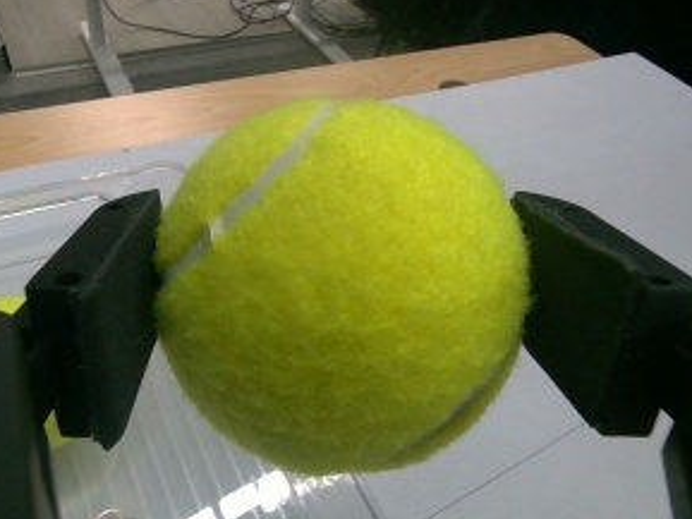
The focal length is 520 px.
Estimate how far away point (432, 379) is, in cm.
8.2
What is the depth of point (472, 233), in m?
0.084
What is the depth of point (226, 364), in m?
0.087
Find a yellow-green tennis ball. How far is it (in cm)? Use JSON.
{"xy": [341, 247], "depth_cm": 7.8}
